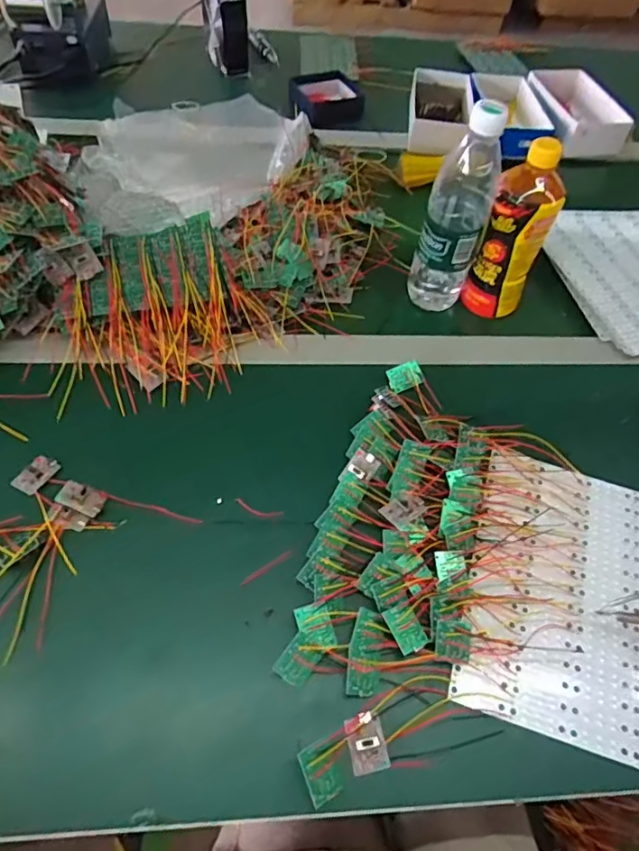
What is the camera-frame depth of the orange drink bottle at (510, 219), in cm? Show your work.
Edges: (551, 137), (488, 318)
Real span across the view ≈ 20.9 cm
Span in the image = √((551 − 488)² + (318 − 137)²) = 192 px
Focal length ≈ 560 px
Distance from the camera = focal length × real span / span in the image = 560 × 20.9 / 192 = 61.0 cm
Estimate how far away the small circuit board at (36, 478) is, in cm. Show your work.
Edges: (20, 492), (54, 459)
Real span across the view ≈ 4.2 cm
Span in the image = √((54 − 20)² + (492 − 459)²) = 47 px
Distance from the camera = focal length × real span / span in the image = 560 × 4.2 / 47 = 50.0 cm
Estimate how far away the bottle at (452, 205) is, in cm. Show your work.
Edges: (488, 99), (431, 312)
Real span across the view ≈ 23.4 cm
Span in the image = √((488 − 431)² + (312 − 99)²) = 220 px
Distance from the camera = focal length × real span / span in the image = 560 × 23.4 / 220 = 59.6 cm
